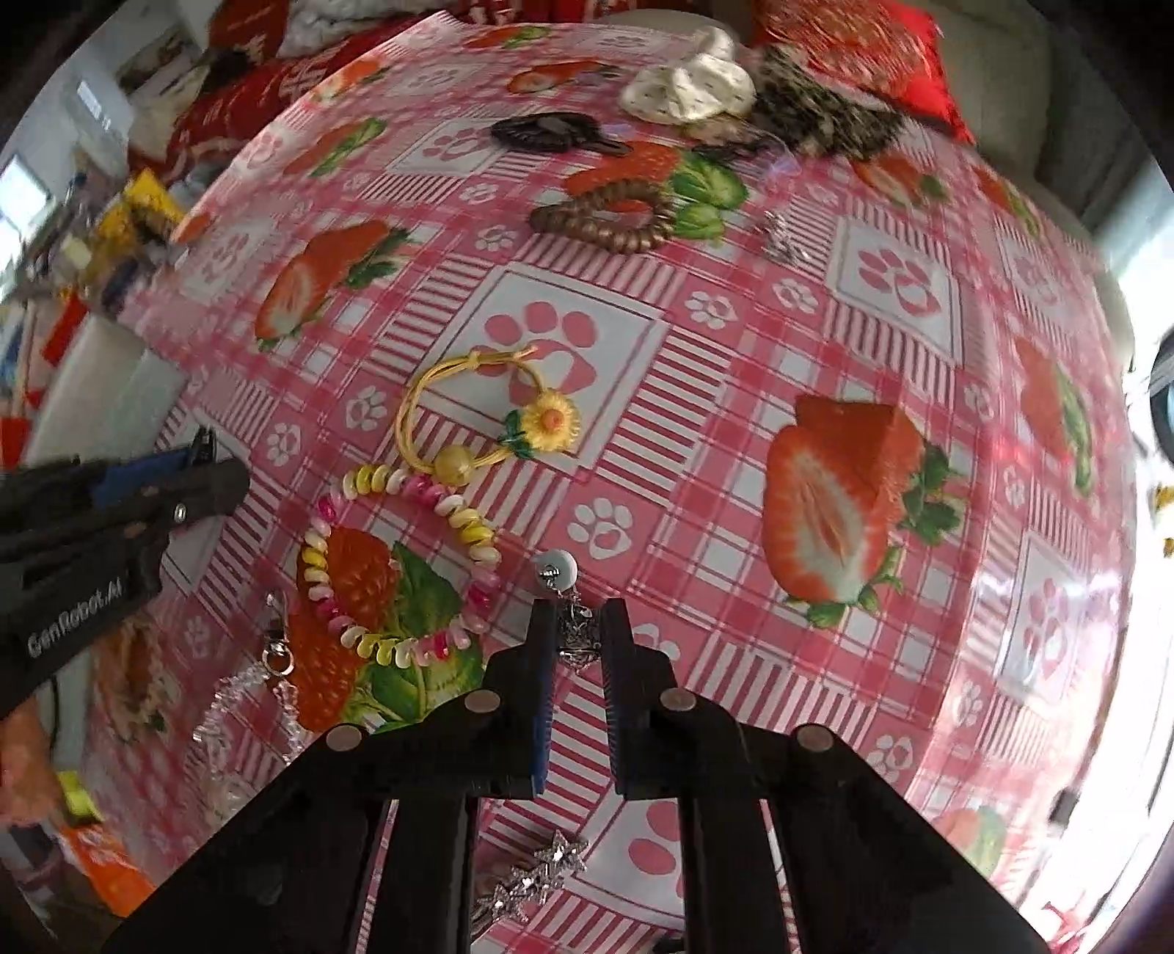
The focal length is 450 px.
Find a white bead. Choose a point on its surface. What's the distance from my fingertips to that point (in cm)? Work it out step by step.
Where the fingertips would meet: at (579, 625), depth ~ 12.9 cm
White bead: at (560, 561), depth ~ 13.3 cm
Forward = object depth - fingertip depth = 13.3 - 12.9 = 0.4 cm
Right of the fingertips ~ -0.6 cm
Down from the fingertips ~ -1.8 cm
Total distance = sqrt(forward**2 + right**2 + down**2) = sqrt(0.4**2 + (-0.6)**2 + (-1.8)**2) = 1.9 cm
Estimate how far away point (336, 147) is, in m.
0.224
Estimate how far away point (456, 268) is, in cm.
17.0
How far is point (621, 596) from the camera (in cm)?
13.1
